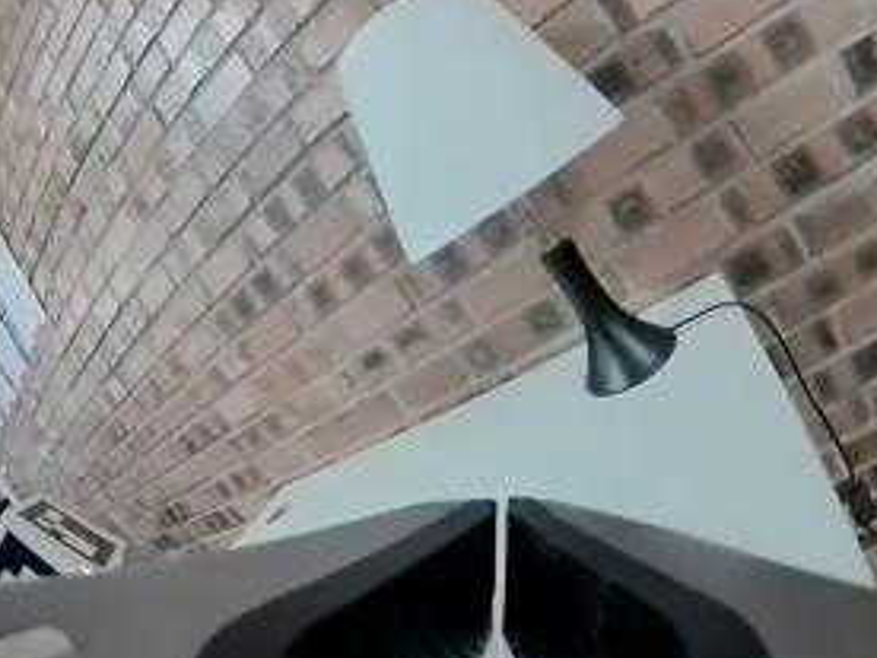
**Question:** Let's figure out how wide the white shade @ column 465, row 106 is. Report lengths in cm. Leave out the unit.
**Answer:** 16.2

